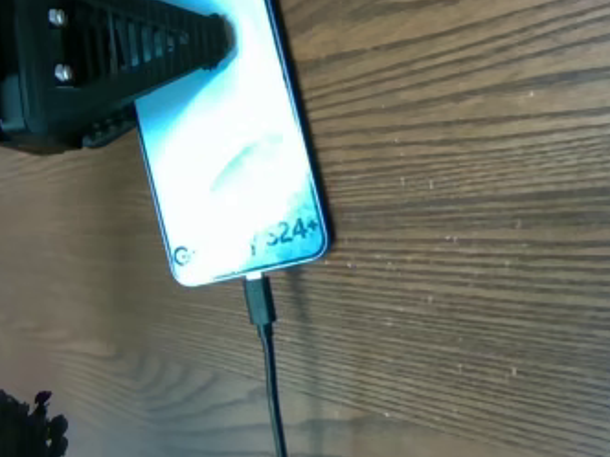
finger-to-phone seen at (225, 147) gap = 18.9 cm
